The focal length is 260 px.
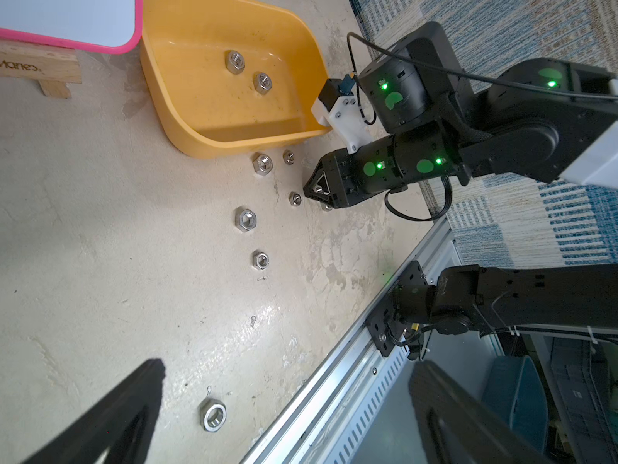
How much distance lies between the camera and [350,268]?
437 mm

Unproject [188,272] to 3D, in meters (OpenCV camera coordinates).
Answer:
(-0.131, 0.041, 0.273)

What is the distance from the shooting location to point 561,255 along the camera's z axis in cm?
58.0

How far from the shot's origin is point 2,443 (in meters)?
0.174

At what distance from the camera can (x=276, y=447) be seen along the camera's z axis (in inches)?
12.18

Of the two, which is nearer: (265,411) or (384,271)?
(265,411)

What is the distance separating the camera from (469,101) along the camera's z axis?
221 millimetres

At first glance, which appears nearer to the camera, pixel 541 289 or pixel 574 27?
pixel 541 289

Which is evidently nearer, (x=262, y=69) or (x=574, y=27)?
(x=262, y=69)

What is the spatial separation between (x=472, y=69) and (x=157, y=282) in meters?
0.656

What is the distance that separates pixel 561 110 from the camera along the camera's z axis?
19.0 centimetres

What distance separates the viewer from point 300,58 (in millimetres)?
387

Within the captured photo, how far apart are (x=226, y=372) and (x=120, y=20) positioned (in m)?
0.322

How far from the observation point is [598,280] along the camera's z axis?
308mm

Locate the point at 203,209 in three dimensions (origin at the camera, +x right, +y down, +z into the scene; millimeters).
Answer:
(-123, -24, 292)

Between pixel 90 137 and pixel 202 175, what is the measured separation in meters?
0.107

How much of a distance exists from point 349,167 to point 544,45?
434 mm
